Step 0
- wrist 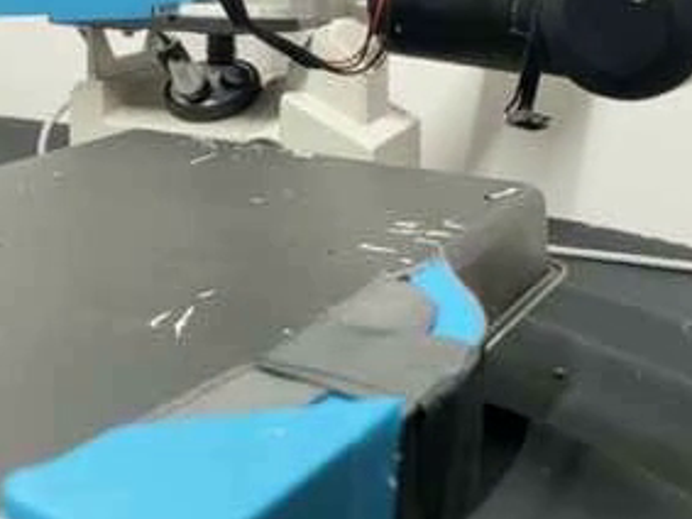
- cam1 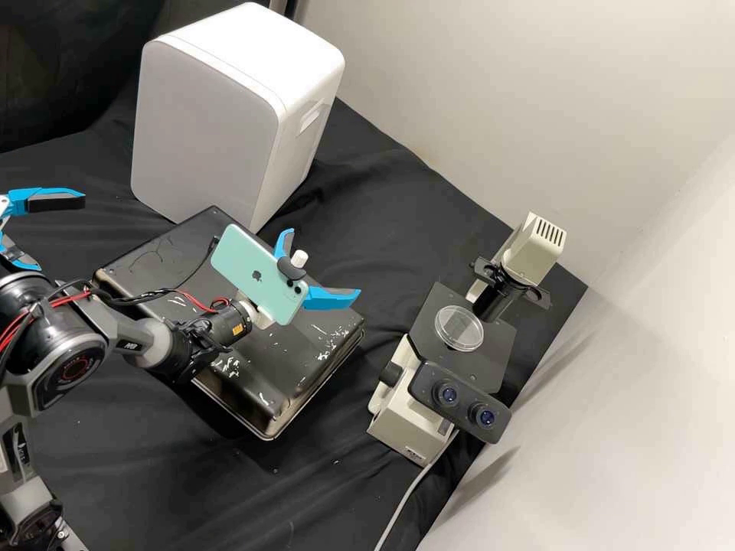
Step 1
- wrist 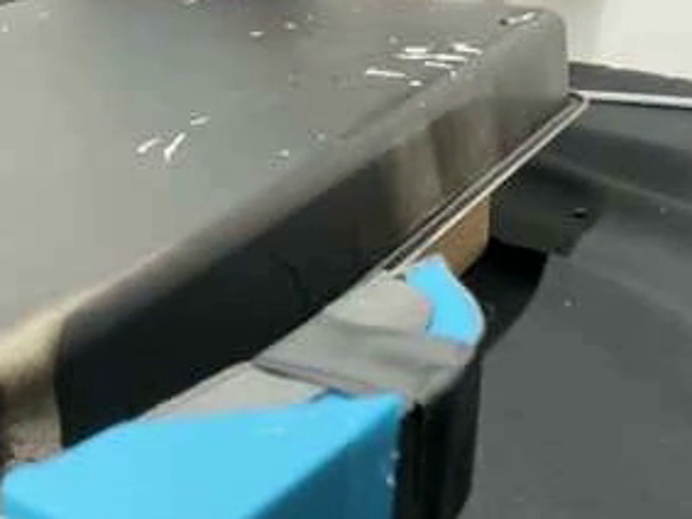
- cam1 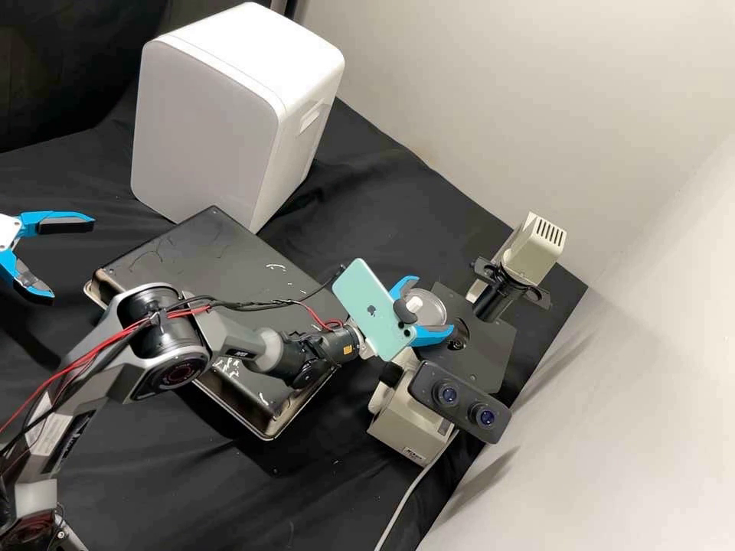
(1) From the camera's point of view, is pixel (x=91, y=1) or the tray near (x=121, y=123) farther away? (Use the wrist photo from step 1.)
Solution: pixel (x=91, y=1)
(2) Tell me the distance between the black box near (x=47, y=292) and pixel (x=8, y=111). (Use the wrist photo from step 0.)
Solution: 0.858 m
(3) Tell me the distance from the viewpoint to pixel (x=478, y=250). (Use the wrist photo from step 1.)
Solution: 0.506 m
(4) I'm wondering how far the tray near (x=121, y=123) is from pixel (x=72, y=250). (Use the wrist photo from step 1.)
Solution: 0.097 m
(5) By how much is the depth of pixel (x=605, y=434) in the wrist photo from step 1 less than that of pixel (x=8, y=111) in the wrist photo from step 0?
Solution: 0.790 m
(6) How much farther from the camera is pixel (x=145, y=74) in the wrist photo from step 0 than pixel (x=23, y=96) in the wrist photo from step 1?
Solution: 0.403 m
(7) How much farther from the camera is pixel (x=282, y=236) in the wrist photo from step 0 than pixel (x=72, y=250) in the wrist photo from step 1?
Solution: 0.186 m
